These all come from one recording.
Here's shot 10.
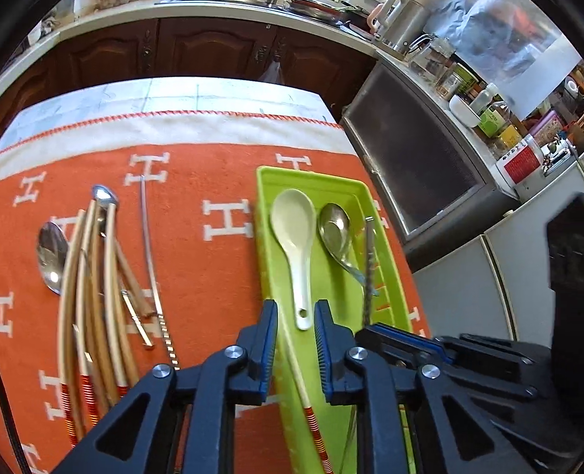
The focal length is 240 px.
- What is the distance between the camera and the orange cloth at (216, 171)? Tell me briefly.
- Its depth is about 24.0 cm.
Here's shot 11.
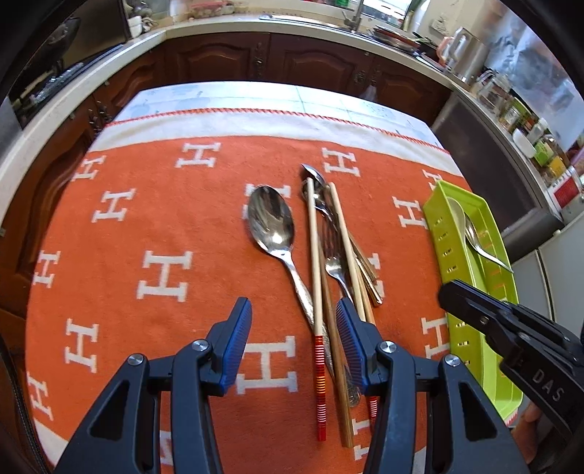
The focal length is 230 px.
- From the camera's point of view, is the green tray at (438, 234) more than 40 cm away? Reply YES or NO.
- NO
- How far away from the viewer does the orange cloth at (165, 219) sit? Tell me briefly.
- About 19.0 cm from the camera.
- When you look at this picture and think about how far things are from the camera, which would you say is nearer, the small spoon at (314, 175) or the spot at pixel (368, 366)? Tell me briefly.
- The spot at pixel (368, 366) sits closer.
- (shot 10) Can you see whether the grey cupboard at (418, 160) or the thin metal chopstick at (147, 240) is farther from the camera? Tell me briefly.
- I think the grey cupboard.
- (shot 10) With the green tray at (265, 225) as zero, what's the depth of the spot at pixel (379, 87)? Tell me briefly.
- by 49.8 cm
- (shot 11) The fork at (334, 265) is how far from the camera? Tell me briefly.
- 19.6 cm or so.
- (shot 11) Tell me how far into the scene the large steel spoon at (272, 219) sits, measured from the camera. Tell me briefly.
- Depth: 18.8 cm.
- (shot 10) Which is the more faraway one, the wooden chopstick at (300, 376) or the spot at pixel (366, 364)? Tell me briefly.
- the wooden chopstick at (300, 376)
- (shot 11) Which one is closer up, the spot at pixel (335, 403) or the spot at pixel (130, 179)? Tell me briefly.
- The spot at pixel (335, 403), I think.
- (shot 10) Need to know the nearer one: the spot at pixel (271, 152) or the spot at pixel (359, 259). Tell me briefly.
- Pretty sure it's the spot at pixel (359, 259).
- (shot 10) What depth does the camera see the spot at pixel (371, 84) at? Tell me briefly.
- I'd estimate 70.1 cm.
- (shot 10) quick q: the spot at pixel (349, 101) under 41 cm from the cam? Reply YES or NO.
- NO
